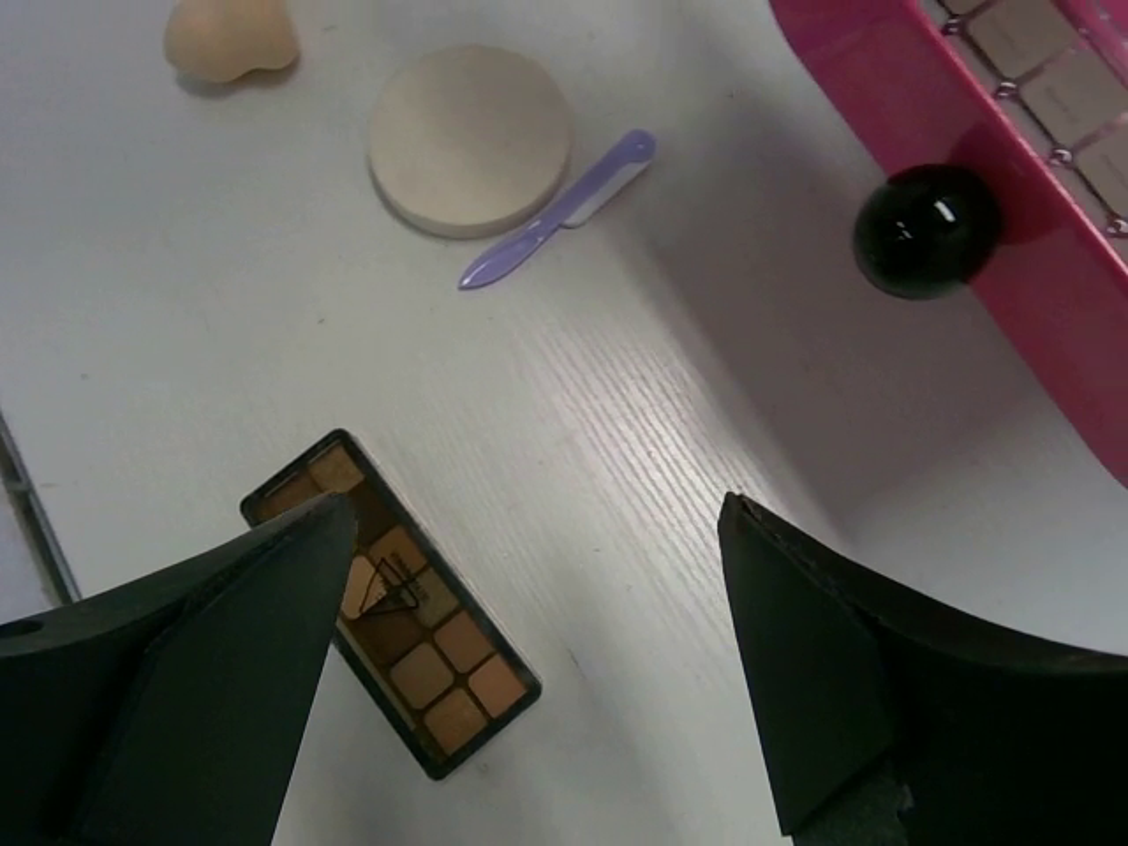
[request] In the real world, how wide is the black knob?
[reply] 3.4 centimetres
[request] Who's closer to the camera, the black knob or the brown palette at (432,660)?
[reply] The black knob
[request] Find the distance between the black knob at (929,228) and the brown palette at (432,660).
[reply] 21.4 centimetres
